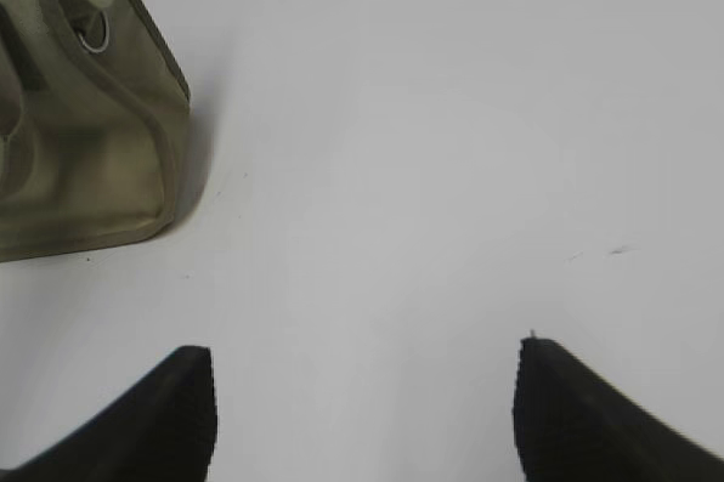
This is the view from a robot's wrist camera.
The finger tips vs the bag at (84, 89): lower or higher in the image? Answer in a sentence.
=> In the image, the finger tips appear lower than the bag at (84, 89).
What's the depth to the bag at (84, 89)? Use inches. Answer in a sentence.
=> In camera coordinates, the bag at (84, 89) has a depth of 14.7 inches.
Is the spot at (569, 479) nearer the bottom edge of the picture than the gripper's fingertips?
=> Yes.
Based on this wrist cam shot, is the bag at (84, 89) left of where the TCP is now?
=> yes
